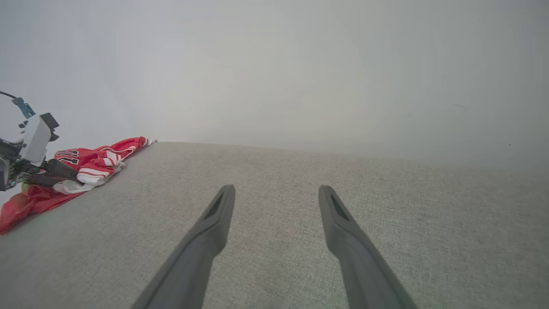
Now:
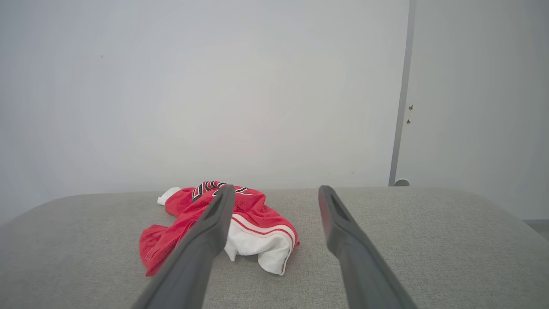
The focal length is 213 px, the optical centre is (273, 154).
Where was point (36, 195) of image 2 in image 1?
[132, 131]
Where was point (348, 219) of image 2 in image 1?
on the gripper
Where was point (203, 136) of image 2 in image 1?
[301, 75]
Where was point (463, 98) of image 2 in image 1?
out of view
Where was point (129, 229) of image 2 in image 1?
[200, 197]
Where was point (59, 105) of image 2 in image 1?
[141, 34]
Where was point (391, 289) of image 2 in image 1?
on the gripper
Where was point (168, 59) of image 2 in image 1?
out of view
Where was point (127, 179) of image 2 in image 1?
[209, 124]
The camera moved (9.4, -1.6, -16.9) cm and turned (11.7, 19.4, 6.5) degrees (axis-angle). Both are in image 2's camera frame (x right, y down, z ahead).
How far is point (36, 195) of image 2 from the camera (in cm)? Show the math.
Match in image 1: (132, 131)
Lens distortion: too large to triangulate
Estimated depth ≈ 78.1 cm
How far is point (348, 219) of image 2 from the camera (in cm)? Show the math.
Match in image 1: it moves with the camera, so can't triangulate
Estimated depth ≈ 8.3 cm
